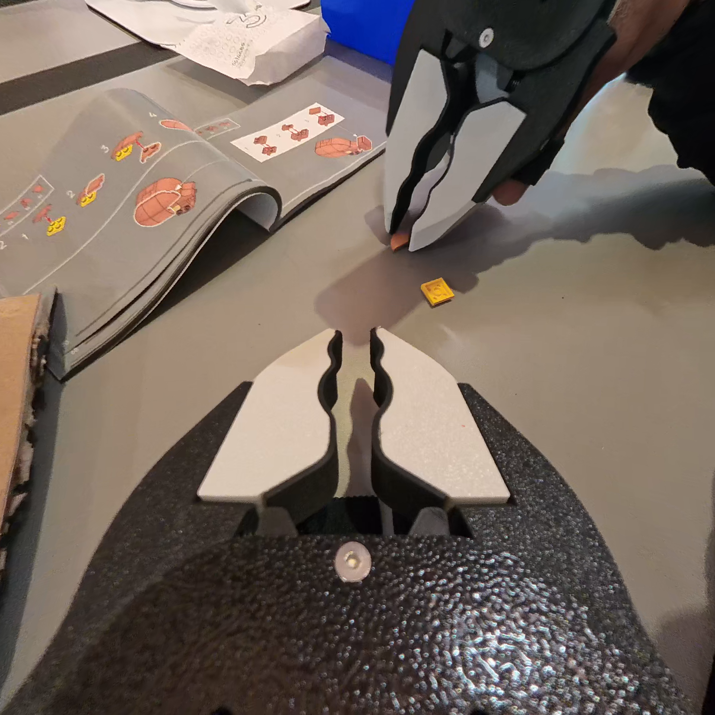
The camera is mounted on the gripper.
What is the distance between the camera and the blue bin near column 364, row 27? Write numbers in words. Thirty-two centimetres
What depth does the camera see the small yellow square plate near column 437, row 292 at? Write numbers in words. Twenty centimetres
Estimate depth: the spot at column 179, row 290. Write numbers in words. Nineteen centimetres
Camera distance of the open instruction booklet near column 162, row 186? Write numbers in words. Eighteen centimetres
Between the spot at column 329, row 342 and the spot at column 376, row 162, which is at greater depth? The spot at column 376, row 162
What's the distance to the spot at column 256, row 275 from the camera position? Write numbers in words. Twenty centimetres
